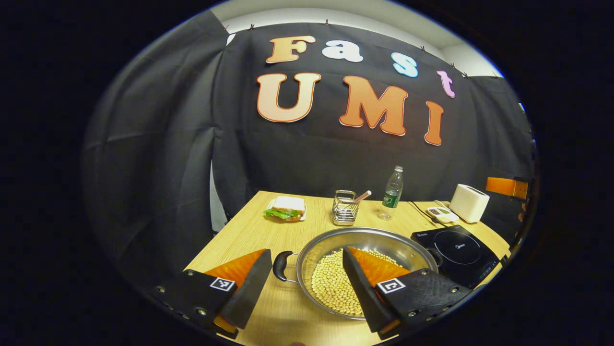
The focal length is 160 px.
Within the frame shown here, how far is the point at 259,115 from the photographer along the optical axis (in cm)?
73.0

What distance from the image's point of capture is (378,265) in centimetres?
9.4

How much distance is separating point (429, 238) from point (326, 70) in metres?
0.910

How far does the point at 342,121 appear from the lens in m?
0.708

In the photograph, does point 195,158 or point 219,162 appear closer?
point 195,158

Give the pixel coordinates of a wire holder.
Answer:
[345, 211]

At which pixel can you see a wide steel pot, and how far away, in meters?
[383, 240], 0.318 meters

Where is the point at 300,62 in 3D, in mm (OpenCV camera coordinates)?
(-36, -684, 609)

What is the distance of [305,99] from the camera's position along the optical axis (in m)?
0.683

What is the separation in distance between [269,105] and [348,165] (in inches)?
21.56

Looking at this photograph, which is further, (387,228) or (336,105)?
(336,105)

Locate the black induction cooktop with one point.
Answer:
(455, 251)

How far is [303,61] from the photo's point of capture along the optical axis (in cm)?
60.6

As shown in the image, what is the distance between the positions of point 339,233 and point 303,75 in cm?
80.2

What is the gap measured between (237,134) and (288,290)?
2.738ft

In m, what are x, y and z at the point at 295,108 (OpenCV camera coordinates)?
(-0.055, -0.380, 0.704)

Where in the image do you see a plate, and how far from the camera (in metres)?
[303, 216], 0.519 metres

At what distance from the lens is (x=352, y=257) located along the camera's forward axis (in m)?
0.113

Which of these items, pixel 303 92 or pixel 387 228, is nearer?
pixel 387 228

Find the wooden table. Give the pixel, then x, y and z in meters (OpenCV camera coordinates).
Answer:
[249, 235], at (-0.162, 0.195, 0.383)

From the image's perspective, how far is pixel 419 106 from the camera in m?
0.625

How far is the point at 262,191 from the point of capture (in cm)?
73.2
